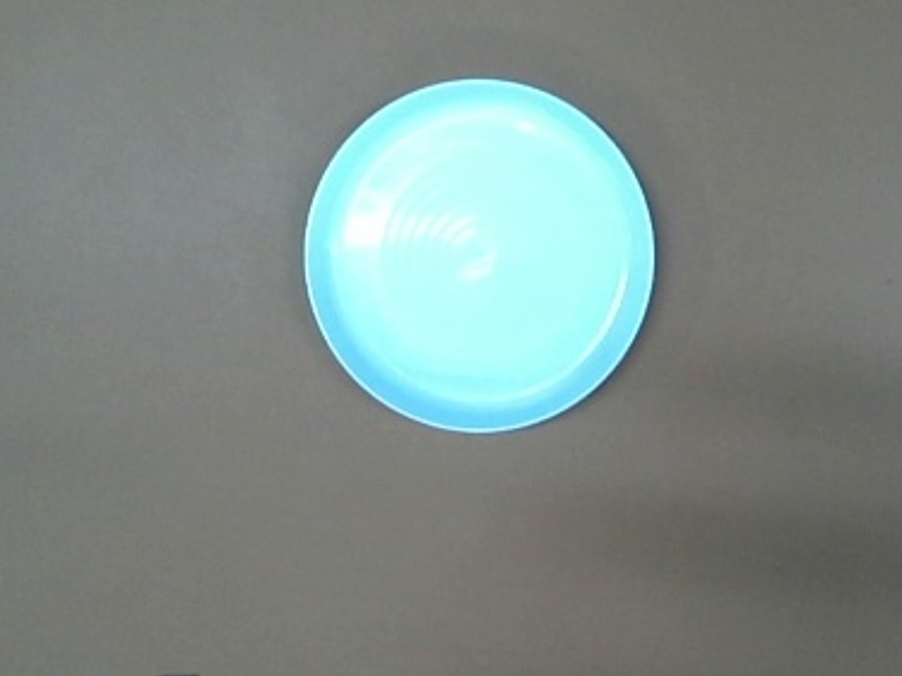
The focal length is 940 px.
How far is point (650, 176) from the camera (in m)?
0.505
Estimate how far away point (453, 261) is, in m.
0.507
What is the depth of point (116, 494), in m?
0.532
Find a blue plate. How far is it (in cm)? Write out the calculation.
Location: (477, 236)
Edge pixels: (479, 80), (479, 431)
Size in pixels = 431 - 80 = 351 px
Actual size ≈ 18.6 cm
Distance = focal length * actual size / size in pixels = 940 * 18.6 / 351 = 49.8 cm
